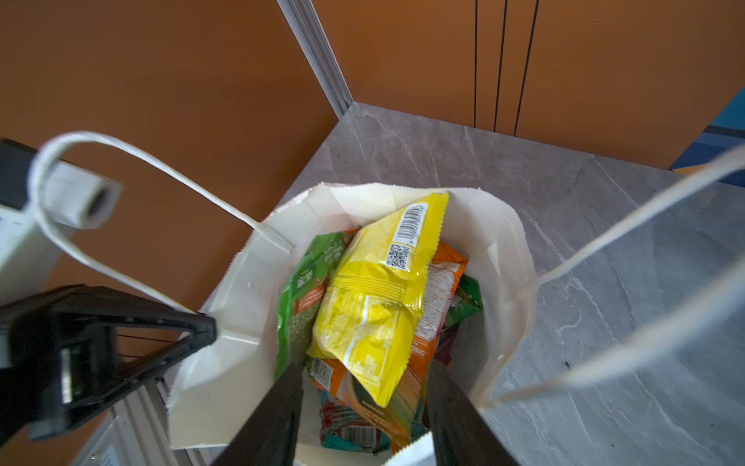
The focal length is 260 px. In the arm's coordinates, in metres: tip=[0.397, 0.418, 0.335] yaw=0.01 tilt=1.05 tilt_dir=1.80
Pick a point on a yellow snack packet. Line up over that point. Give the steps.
Yellow snack packet: at (371, 311)
Spot straight below the gripper: (402, 381)
Error right in the image: about -0.018 m
Error up in the image: about 0.038 m
Image right, in the arm's axes = (cos(yaw), sin(yaw)) = (cos(0.01), sin(0.01)) = (1.000, 0.010)
Image up, in the arm's axes = (-sin(yaw), cos(yaw)) = (-0.010, 1.000)
Move = error right * image right + error up * image up = -0.018 * (1.000, 0.010) + 0.038 * (-0.010, 1.000) = (-0.018, 0.038) m
Goal = tip + move = (0.397, 0.418) + (-0.018, 0.038) = (0.379, 0.456) m
Distance to move = sqrt((-0.018)^2 + 0.038^2) = 0.042 m
Lined up before the move (within 0.02 m)? 0.042 >= 0.02, so no
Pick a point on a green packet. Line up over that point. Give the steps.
Green packet: at (304, 290)
Spot straight below the gripper: (402, 381)
Error right in the image: about -0.080 m
Error up in the image: about 0.064 m
Image right, in the arm's axes = (cos(yaw), sin(yaw)) = (cos(0.01), sin(0.01)) = (1.000, 0.010)
Image up, in the arm's axes = (-sin(yaw), cos(yaw)) = (-0.010, 1.000)
Move = error right * image right + error up * image up = -0.080 * (1.000, 0.010) + 0.064 * (-0.010, 1.000) = (-0.081, 0.063) m
Goal = tip + move = (0.397, 0.418) + (-0.081, 0.063) = (0.316, 0.481) m
Distance to move = sqrt((-0.081)^2 + 0.063^2) = 0.103 m
Lined up before the move (within 0.02 m)? 0.103 >= 0.02, so no
